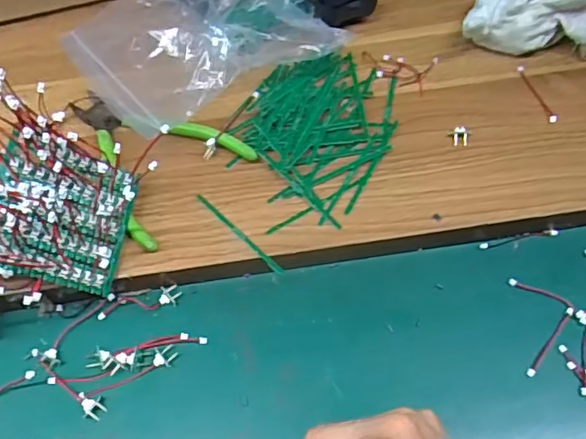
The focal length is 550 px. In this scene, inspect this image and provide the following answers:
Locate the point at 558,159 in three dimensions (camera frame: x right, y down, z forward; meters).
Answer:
(0.194, -0.043, 0.405)

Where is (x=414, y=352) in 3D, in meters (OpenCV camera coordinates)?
(0.081, 0.089, 0.363)

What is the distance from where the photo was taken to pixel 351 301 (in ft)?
1.253

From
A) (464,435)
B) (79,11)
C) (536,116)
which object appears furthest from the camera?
(79,11)

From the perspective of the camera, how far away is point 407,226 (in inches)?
14.93

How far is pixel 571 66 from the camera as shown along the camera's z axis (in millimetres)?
450

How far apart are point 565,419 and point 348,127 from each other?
9.81 inches

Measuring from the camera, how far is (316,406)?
347 mm

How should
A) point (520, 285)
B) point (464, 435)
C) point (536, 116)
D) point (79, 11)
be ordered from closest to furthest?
point (464, 435) → point (520, 285) → point (536, 116) → point (79, 11)

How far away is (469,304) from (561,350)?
0.066 m

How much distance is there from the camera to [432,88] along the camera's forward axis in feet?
1.446

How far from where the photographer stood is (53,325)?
38.4 centimetres

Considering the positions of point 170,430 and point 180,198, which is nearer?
point 170,430

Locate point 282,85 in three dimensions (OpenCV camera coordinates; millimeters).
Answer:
(-8, -103, 440)

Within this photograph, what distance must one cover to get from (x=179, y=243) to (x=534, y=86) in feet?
0.983

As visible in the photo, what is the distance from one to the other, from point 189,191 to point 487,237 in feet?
0.717

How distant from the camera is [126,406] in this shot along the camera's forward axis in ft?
1.155

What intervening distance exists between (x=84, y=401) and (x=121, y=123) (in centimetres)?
20.6

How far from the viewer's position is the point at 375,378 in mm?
354

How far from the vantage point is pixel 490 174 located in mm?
399

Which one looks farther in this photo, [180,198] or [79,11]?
[79,11]

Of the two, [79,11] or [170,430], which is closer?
[170,430]

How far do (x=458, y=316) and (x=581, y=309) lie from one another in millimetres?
83
